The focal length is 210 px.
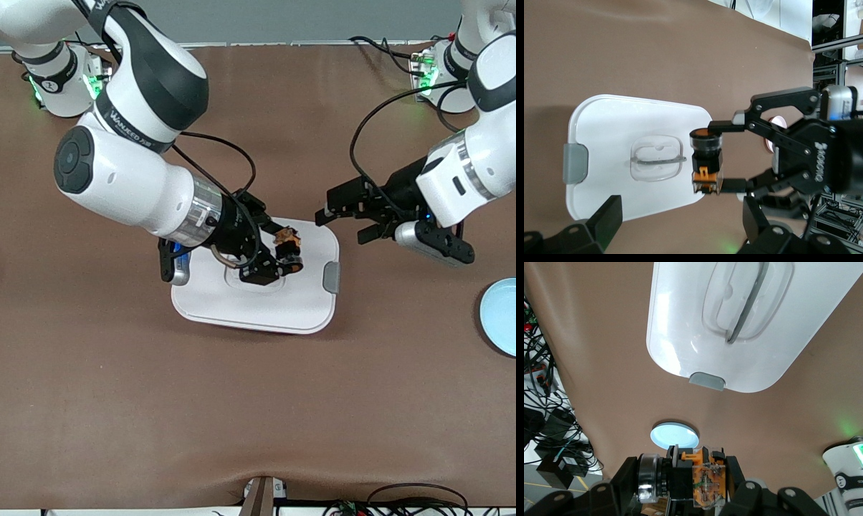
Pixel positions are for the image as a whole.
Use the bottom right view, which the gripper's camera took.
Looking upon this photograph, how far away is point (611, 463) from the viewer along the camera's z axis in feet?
3.36

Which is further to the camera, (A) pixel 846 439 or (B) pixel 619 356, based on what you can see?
(A) pixel 846 439

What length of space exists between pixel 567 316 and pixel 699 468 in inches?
19.76

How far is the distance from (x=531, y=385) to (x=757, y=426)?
726mm

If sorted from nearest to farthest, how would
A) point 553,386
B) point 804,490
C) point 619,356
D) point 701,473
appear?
point 701,473 → point 619,356 → point 553,386 → point 804,490

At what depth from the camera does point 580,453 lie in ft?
3.10

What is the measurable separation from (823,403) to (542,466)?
3.718ft

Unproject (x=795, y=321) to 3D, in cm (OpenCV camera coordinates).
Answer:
(14.1, -9.6, 28.4)

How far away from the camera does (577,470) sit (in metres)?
1.03

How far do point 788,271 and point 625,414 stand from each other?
2.102ft

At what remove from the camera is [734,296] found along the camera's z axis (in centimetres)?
27.0

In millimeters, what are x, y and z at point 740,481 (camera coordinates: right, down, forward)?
(26, 53, 118)

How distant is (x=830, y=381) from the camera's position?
534mm

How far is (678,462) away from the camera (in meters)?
0.14

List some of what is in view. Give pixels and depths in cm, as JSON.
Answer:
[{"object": "switch", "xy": [696, 477], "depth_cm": 14.0}]

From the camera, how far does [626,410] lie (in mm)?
705

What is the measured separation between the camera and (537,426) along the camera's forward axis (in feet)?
2.65

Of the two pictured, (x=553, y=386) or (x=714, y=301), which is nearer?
(x=714, y=301)
